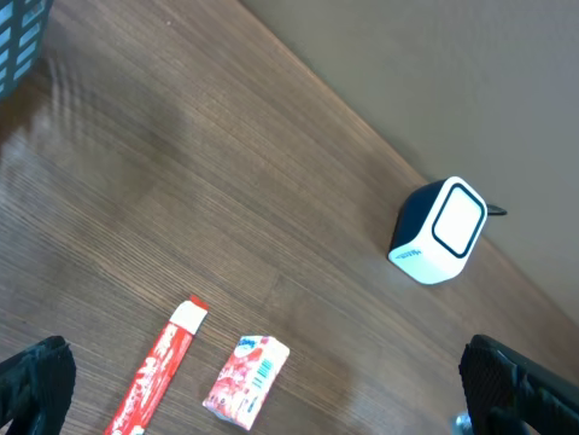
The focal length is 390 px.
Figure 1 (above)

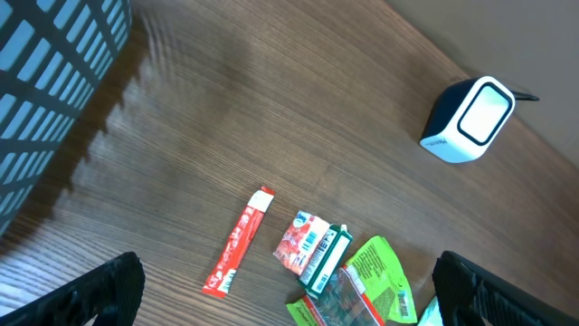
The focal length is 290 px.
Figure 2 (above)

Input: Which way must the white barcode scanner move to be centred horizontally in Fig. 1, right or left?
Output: Left.
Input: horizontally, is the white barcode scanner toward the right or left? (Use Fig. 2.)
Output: Right.
